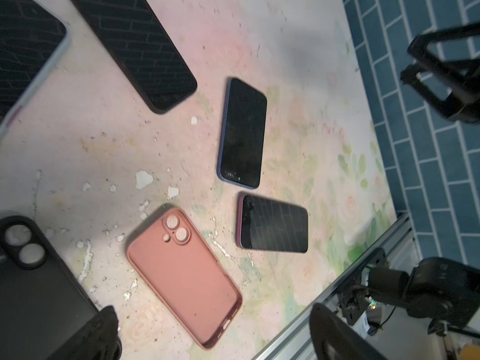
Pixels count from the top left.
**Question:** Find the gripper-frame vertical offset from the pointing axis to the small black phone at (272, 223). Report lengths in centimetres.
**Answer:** down by 8.4 centimetres

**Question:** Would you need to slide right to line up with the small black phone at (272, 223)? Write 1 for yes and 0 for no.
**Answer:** 1

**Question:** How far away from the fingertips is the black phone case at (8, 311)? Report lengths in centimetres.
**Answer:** 17.0 centimetres

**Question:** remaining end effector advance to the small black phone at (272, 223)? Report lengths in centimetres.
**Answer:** 19.5 centimetres

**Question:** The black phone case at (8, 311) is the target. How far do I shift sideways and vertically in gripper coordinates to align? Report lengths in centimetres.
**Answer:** left by 15.6 centimetres and down by 5.5 centimetres

